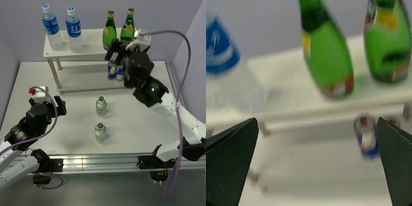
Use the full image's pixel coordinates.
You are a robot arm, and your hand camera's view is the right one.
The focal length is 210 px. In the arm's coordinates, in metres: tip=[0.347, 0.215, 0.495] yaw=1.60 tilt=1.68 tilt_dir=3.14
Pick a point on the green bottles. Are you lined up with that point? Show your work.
Green bottles: pixel (327, 46)
Spot straight below the gripper: (353, 196)
Error right in the picture ~ 0.002 m
Error up in the picture ~ 0.148 m
Picture right, in the arm's axes = (cos(yaw), sin(yaw)) = (cos(1.60), sin(1.60)) = (-0.029, 1.000)
Picture up, in the arm's axes = (-sin(yaw), cos(yaw)) = (-1.000, -0.029)
Move = error right * picture right + error up * picture up = 0.002 * (-0.029, 1.000) + 0.148 * (-1.000, -0.029) = (-0.148, -0.002) m
New position = tip + move = (0.347, 0.215) + (-0.148, -0.002) = (0.199, 0.213) m
Distance to move = sqrt((-0.148)**2 + (-0.002)**2) = 0.148 m
Lined up (within 0.02 m)? 0.148 >= 0.02, so no
